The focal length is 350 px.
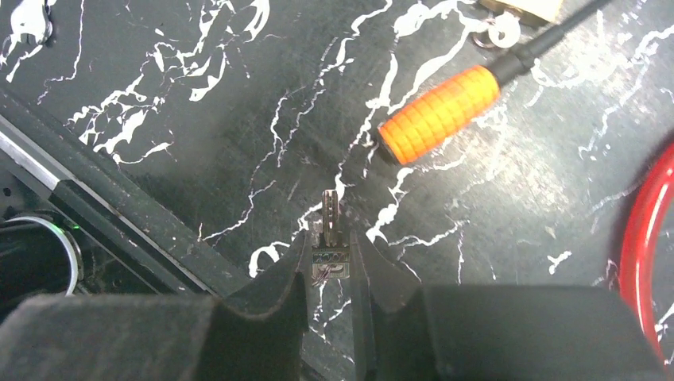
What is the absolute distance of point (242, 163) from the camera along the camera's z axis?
216 millimetres

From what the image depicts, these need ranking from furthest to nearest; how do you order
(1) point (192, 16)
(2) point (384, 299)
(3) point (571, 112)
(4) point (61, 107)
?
(4) point (61, 107) → (1) point (192, 16) → (3) point (571, 112) → (2) point (384, 299)

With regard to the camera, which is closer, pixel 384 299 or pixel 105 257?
pixel 384 299

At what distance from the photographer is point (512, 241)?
19.9 cm

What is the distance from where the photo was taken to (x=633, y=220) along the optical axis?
0.18 metres

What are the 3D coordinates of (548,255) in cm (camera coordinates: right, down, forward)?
(12.2, 3.5, 19.7)

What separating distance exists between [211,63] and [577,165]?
220 mm

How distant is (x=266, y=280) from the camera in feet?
0.29

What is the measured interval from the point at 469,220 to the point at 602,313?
175 mm

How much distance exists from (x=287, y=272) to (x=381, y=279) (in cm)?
2.6

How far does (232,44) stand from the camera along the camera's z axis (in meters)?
0.21

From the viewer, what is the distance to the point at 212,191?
22.1 centimetres

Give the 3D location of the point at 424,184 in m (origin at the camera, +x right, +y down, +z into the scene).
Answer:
(0.051, -0.006, 0.202)

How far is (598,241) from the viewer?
0.19m

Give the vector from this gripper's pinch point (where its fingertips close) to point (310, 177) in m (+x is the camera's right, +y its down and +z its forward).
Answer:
(-0.009, -0.028, 0.061)

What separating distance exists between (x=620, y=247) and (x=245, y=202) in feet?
0.72

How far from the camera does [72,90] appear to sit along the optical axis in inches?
8.88

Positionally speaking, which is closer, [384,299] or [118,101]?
[384,299]

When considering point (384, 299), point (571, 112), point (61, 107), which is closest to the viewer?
point (384, 299)

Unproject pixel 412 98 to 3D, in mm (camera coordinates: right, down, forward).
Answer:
(42, -55, 196)

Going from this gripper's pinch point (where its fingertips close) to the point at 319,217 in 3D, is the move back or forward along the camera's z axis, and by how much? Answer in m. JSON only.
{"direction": "forward", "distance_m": 0.064}

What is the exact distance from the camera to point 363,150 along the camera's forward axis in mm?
204

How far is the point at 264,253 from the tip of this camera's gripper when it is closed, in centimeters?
8.5

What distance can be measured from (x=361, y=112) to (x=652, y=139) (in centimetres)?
15.6

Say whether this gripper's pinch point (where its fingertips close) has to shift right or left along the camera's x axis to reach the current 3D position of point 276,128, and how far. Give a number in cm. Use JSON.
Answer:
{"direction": "left", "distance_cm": 2.9}

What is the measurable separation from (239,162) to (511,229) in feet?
0.55

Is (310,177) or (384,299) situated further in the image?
(310,177)
